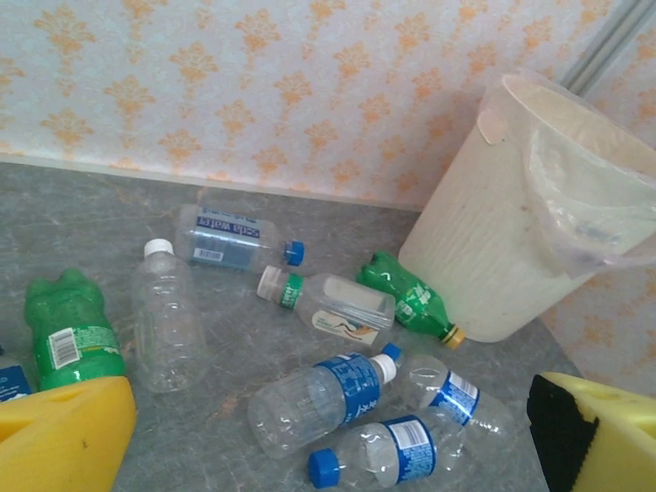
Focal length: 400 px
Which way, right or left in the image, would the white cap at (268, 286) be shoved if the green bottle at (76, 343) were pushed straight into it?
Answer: right
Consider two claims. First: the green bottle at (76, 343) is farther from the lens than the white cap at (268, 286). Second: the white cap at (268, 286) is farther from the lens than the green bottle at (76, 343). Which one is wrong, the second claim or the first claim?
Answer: the first claim
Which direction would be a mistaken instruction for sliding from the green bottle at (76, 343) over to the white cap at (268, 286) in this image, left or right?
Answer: left
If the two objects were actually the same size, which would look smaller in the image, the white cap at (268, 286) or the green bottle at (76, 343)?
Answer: the white cap
